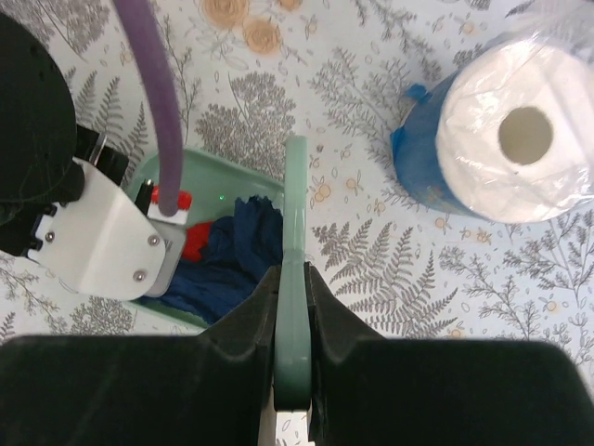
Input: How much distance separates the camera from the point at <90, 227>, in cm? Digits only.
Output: 17.8
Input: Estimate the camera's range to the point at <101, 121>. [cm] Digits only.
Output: 31.2
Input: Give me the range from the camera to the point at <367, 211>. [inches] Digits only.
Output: 12.8
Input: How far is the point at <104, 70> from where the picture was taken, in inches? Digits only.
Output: 12.1
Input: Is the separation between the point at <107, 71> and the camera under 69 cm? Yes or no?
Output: yes
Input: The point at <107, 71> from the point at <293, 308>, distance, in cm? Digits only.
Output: 30.6
